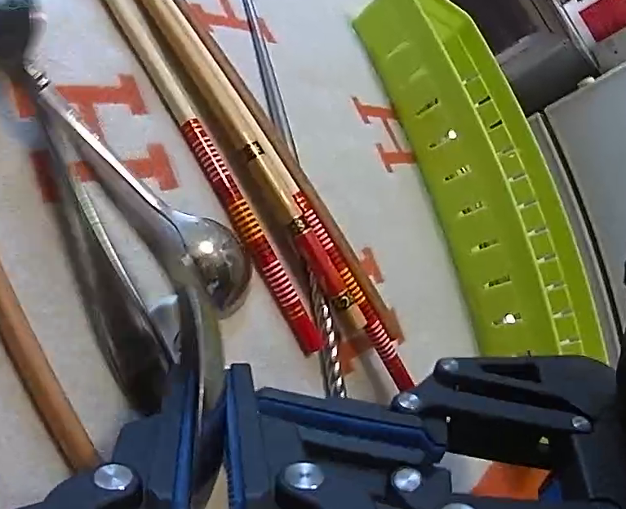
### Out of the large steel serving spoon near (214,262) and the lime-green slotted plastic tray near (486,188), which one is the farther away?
The lime-green slotted plastic tray.

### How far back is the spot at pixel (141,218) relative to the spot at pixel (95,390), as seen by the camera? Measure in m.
Approximately 0.021 metres.

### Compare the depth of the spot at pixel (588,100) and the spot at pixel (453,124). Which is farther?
The spot at pixel (588,100).

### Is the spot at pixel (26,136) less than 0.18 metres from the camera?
Yes.

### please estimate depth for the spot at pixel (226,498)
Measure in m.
Approximately 0.123 metres.

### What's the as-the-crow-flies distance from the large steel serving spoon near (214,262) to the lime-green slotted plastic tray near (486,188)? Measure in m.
Approximately 0.155 metres.

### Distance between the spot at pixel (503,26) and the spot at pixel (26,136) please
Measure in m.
Approximately 0.738 metres.

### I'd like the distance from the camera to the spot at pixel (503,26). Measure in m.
Approximately 0.672 metres.

